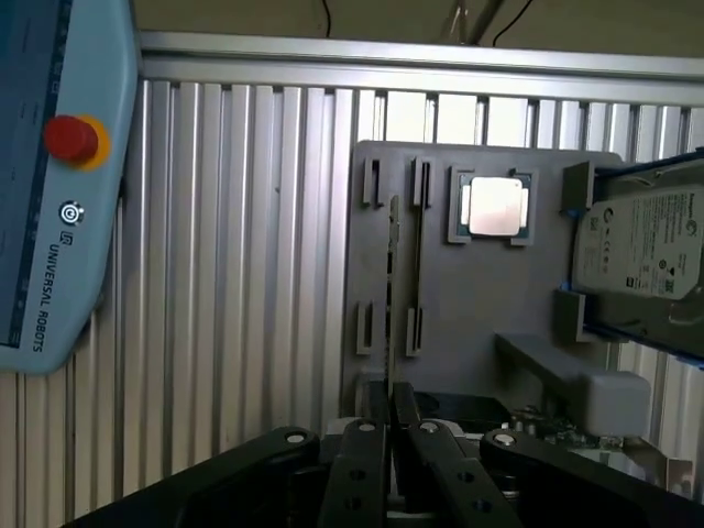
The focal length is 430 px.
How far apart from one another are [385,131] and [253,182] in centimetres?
11.0

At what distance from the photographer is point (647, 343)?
0.250 m

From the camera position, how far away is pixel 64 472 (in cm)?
35.0

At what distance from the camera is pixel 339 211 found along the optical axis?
0.339m

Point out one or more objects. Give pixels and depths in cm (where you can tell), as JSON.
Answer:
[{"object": "teach pendant", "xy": [55, 166], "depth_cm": 29.6}, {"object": "silver processor chip", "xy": [494, 207], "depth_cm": 31.9}, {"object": "ram", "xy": [393, 286]}, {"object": "grey holder", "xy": [485, 320], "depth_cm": 33.8}]

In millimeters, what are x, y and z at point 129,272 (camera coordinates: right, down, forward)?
(-176, 3, 342)

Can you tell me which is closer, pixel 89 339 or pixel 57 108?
pixel 57 108

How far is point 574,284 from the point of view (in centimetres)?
32.6

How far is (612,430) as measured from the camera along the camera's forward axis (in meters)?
0.201

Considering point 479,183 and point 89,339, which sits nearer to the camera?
point 479,183

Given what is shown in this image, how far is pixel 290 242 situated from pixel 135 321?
140 mm

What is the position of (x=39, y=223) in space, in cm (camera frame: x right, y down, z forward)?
(-21.9, -3.2, 30.1)

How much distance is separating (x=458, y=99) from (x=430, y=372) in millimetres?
214

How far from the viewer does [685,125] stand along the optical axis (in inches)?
13.39

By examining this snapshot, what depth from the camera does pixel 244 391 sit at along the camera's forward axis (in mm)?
347

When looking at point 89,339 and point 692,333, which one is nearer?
point 692,333

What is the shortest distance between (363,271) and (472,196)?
0.099m

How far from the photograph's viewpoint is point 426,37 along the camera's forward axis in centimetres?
115.3
